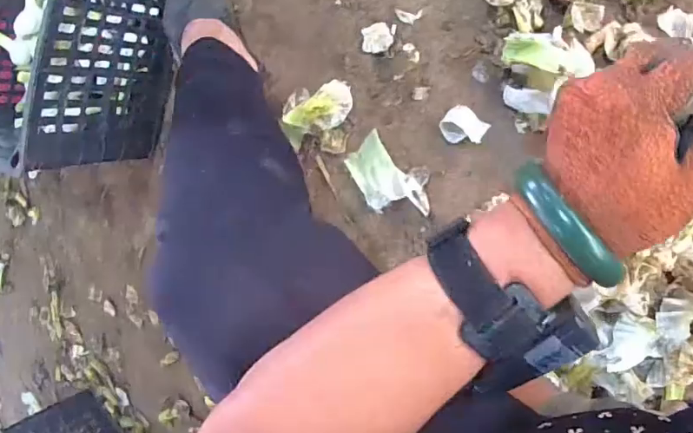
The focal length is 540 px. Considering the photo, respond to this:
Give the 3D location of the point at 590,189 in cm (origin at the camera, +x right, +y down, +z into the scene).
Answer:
(9.8, -1.2, 19.9)

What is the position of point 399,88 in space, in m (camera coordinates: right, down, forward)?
(0.052, -0.141, 0.580)

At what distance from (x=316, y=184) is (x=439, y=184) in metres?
0.144

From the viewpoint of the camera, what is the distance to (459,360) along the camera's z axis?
23.1cm

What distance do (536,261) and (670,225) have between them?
6.1 centimetres

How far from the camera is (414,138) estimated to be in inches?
22.70

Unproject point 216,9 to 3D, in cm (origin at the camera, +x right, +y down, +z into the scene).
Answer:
(-17.0, -24.1, 59.2)

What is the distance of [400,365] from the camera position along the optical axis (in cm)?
23.2

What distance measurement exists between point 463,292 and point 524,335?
0.120ft

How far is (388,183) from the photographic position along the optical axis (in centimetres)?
57.6

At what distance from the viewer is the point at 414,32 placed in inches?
22.25

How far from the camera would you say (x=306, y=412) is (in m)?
0.240

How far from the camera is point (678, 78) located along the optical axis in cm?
17.7

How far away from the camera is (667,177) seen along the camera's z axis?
0.597ft

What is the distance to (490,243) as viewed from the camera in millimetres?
230
